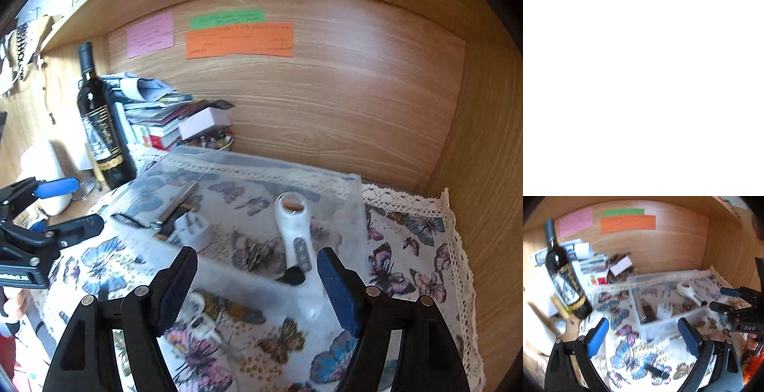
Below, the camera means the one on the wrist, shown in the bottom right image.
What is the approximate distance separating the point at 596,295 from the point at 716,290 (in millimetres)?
470

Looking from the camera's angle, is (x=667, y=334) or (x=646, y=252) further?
(x=646, y=252)

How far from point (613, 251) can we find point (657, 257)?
7.32 inches

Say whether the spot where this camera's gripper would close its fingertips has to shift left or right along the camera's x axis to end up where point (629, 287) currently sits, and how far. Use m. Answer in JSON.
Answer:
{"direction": "left", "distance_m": 0.032}

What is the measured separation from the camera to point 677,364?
0.448 feet

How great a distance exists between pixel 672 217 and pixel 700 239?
0.651 feet

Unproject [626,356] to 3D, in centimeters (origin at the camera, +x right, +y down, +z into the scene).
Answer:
(-3.5, 12.8, 15.5)

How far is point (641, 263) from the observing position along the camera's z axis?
0.378 metres

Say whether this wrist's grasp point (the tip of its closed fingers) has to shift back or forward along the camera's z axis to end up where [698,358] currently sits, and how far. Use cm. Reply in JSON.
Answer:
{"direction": "back", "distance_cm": 8.4}

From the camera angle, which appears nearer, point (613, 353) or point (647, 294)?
point (613, 353)

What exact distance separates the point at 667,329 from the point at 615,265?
0.792ft

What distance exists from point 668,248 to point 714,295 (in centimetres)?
28.0

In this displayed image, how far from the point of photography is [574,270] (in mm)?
181

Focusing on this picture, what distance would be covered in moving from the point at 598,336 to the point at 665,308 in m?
0.167

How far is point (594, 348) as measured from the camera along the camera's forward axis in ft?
0.223

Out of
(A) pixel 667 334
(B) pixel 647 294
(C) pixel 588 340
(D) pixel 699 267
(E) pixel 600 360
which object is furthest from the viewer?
(D) pixel 699 267

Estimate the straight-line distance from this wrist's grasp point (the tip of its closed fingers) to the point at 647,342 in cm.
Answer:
8.8

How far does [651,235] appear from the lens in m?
0.312

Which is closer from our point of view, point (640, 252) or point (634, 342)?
point (634, 342)

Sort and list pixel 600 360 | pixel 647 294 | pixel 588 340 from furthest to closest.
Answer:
pixel 647 294
pixel 600 360
pixel 588 340

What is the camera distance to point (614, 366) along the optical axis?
13.3 centimetres

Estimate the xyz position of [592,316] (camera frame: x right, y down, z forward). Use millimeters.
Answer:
(-141, 63, 222)

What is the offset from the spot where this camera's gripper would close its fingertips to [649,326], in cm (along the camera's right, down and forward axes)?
(1.1, 1.9, 1.2)

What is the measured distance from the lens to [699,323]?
0.209 meters

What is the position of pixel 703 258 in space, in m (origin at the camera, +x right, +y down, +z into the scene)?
(0.352, -0.203, 0.429)

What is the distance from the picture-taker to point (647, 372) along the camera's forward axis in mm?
128

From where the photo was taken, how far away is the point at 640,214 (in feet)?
0.796
